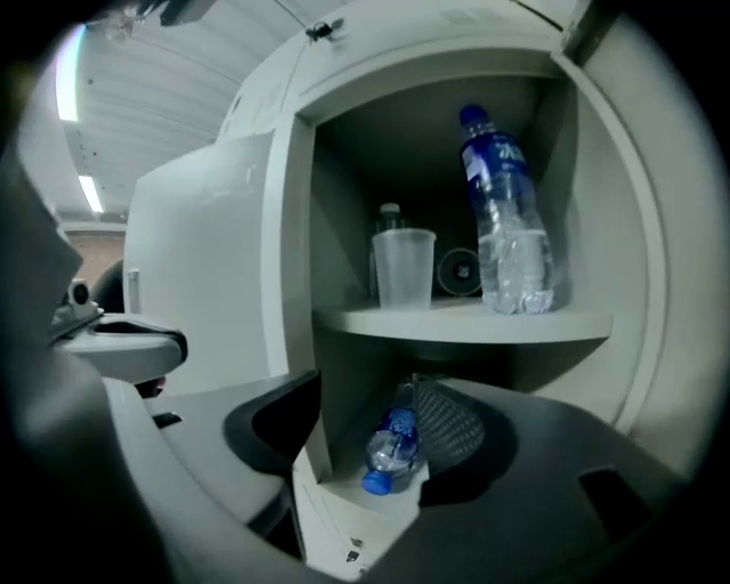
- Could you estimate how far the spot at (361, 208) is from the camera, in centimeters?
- Approximately 29.3 cm.
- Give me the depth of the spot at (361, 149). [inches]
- Approximately 8.7 in.
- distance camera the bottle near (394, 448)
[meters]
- Approximately 0.157 m.
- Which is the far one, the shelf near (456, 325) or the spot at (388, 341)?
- The spot at (388, 341).
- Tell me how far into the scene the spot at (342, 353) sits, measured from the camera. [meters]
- Approximately 0.259 m.
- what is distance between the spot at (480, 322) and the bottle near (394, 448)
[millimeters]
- Approximately 174 mm.
